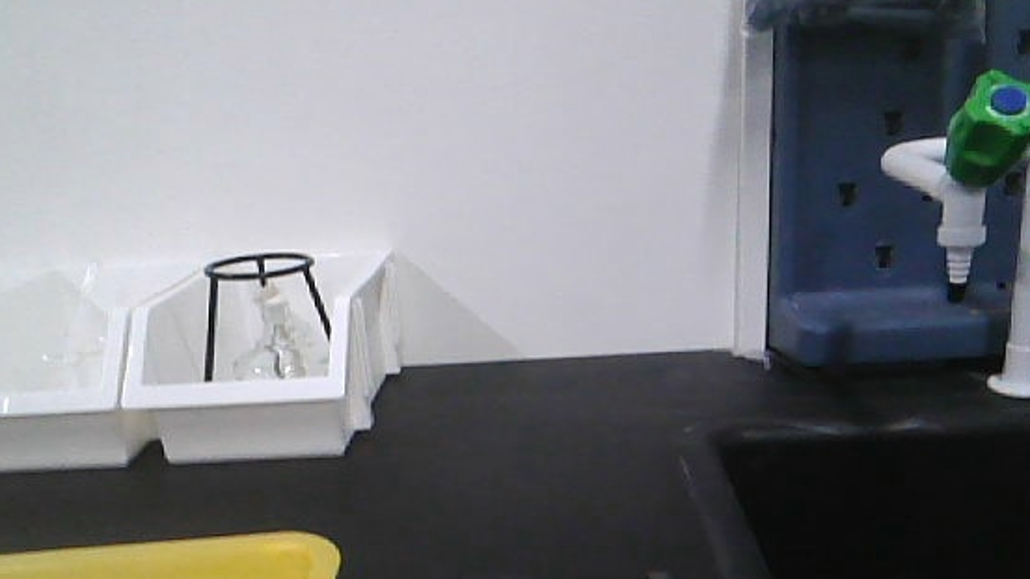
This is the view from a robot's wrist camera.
Prompt: Determine the physical width of the green-capped tap seen at (993,131).
(a) 4.5 centimetres
(b) 7.5 centimetres
(c) 12.6 centimetres
Response: a

Prompt: Find which of the black sink seen at (958,576) and the green-capped tap seen at (993,131) lies farther from the camera.
(a) the green-capped tap
(b) the black sink
Response: b

